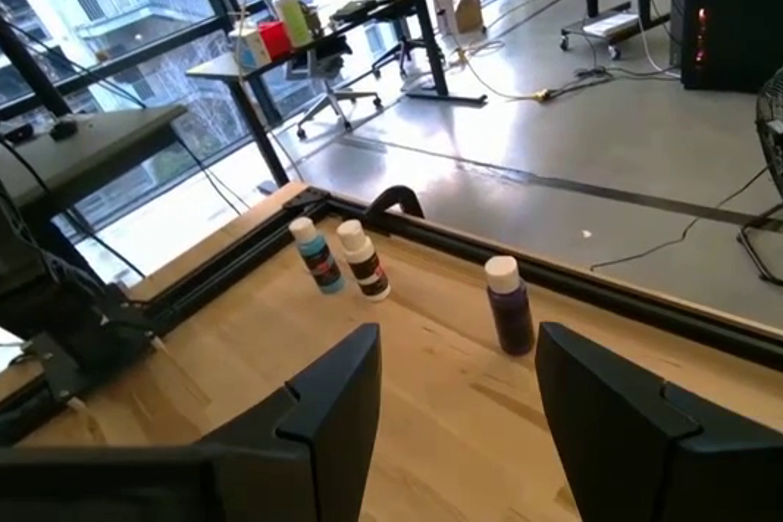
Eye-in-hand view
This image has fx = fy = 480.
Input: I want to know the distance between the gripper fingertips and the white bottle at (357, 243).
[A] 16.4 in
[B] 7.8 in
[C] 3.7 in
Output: A
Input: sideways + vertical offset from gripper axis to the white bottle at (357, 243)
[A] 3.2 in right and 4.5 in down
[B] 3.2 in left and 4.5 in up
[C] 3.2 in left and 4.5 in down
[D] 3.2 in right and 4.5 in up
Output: C
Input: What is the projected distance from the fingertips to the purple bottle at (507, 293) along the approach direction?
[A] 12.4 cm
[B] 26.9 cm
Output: B
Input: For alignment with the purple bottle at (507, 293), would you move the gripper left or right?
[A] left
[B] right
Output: B
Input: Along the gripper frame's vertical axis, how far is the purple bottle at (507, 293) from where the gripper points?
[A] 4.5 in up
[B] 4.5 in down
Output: B
